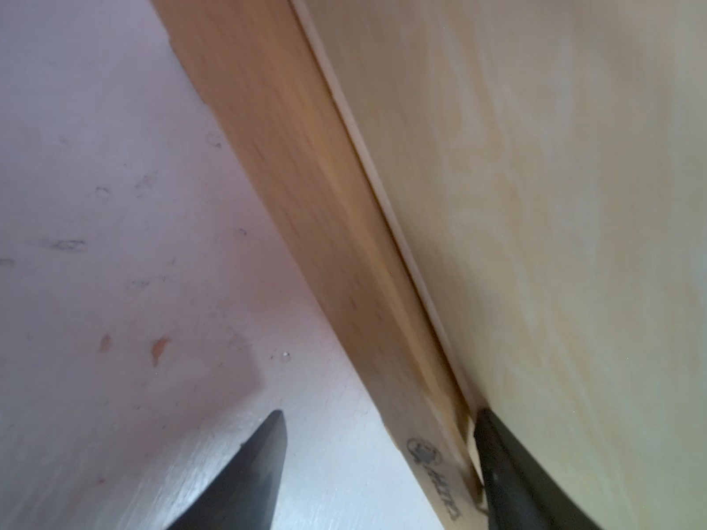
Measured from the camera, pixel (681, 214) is 4.6 centimeters away.
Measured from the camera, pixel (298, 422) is 11.6 centimeters away.
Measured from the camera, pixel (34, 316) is 8.1 centimeters away.
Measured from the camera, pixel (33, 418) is 8.1 centimeters away.
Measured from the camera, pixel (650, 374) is 6.3 centimeters away.
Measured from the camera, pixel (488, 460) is 7.9 centimeters away.
